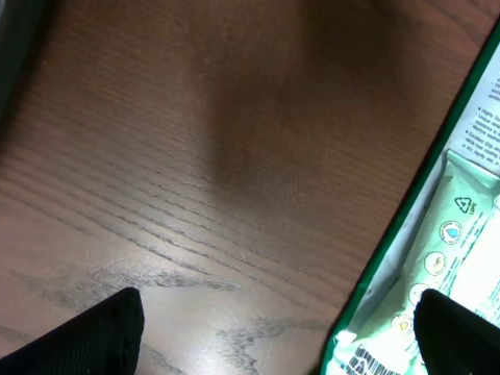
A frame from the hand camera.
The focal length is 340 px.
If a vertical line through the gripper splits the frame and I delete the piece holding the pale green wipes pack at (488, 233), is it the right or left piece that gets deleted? right
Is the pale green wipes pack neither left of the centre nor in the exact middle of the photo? yes
